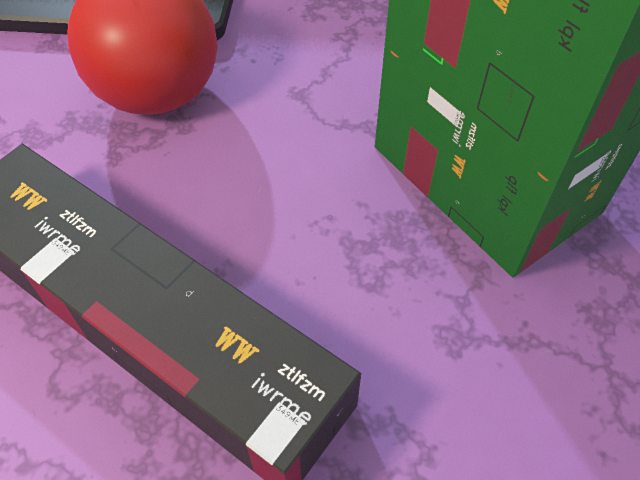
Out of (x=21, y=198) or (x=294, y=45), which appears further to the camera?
(x=294, y=45)

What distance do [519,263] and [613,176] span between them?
56 millimetres

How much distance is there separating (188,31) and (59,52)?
0.388 ft

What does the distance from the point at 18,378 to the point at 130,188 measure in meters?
0.11

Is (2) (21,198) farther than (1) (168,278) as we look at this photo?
Yes

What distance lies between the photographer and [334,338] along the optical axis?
11.38 inches

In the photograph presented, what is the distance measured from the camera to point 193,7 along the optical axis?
328mm

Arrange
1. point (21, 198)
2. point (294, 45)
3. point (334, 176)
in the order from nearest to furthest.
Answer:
point (21, 198), point (334, 176), point (294, 45)

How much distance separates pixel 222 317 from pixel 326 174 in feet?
0.38

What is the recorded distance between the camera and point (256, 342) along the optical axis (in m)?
0.25

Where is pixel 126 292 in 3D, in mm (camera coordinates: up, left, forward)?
(-21, 77, 262)

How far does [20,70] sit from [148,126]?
0.09 m

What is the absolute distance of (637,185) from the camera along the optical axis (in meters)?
0.34

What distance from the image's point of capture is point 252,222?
0.33 metres

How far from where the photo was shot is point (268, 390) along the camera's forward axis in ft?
0.78

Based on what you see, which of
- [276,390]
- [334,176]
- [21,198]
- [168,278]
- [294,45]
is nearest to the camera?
[276,390]

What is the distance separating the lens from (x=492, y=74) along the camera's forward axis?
24.8 cm

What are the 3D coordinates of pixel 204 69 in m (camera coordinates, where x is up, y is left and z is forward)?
(0.088, 0.060, 0.340)

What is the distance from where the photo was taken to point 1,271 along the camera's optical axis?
307 mm

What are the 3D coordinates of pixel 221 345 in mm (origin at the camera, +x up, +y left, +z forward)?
(-40, 37, 249)

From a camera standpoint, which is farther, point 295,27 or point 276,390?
point 295,27

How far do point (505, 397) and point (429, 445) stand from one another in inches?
1.53

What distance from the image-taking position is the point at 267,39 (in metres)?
0.40
